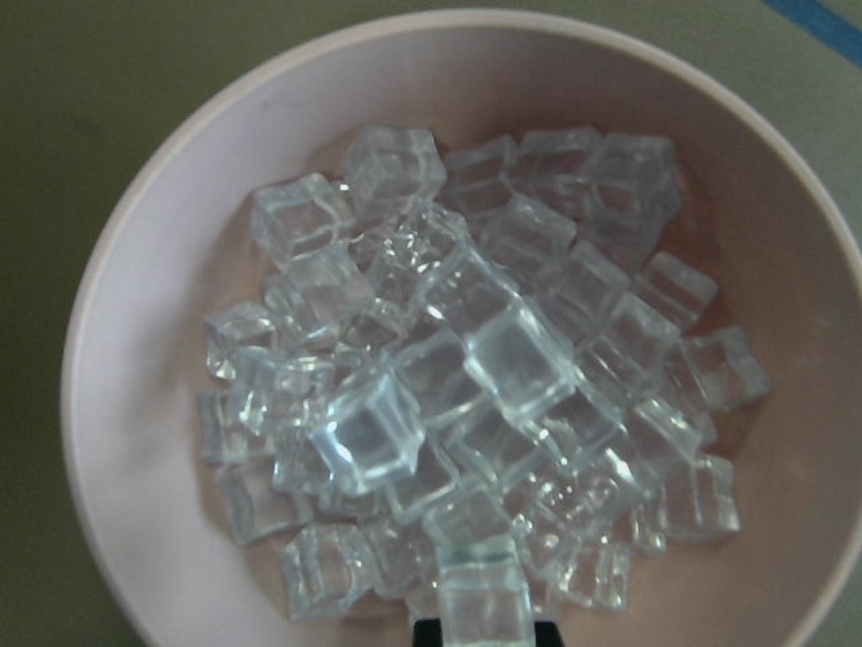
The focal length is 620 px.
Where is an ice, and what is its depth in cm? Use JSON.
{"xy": [301, 216], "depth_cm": 19.0}
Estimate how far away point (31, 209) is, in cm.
24.4
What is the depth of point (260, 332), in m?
0.196
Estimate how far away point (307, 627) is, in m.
0.204
